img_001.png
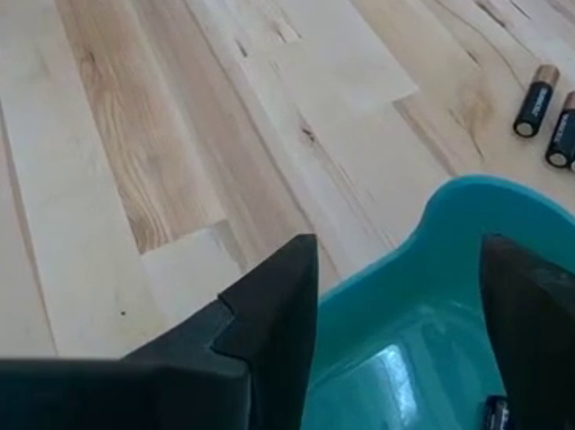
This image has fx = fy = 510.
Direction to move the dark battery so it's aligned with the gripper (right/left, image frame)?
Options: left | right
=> left
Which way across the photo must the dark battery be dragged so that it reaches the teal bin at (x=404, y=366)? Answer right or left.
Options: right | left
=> left
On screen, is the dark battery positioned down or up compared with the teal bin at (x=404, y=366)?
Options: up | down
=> up
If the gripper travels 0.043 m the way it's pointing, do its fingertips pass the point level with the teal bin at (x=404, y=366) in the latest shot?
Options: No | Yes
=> No
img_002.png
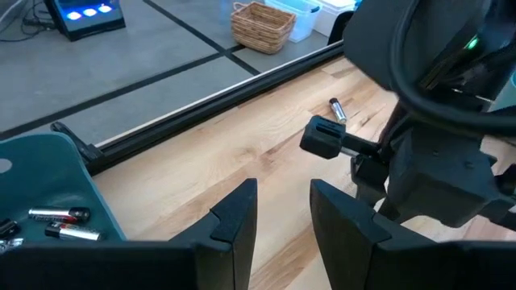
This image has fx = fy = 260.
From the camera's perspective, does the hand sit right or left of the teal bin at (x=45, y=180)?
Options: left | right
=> right
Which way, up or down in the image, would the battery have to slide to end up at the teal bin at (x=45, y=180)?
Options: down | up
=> up
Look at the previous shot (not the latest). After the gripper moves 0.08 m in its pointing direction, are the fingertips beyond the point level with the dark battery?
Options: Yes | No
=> No
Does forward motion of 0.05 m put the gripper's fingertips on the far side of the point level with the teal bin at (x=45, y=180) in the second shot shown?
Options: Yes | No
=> No
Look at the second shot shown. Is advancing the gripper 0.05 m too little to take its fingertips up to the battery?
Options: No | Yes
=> Yes
